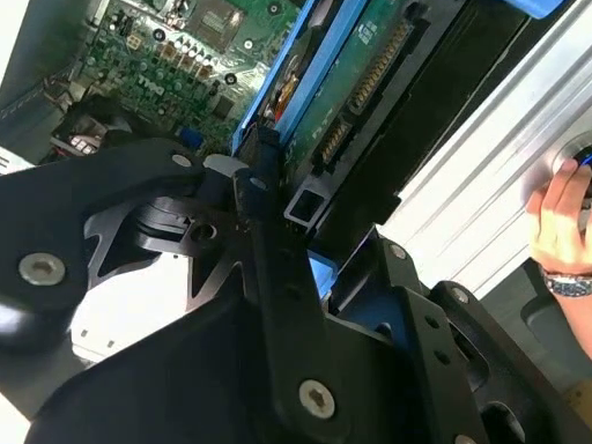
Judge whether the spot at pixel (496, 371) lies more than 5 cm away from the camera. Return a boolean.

true

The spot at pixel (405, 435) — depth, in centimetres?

It's about 7.4 cm away.

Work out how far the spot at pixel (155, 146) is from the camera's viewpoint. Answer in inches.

It's about 4.3 in away.

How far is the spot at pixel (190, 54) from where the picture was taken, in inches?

About 15.8 in.

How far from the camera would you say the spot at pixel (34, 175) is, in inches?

Approximately 3.2 in.

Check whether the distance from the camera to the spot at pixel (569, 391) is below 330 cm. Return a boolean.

true

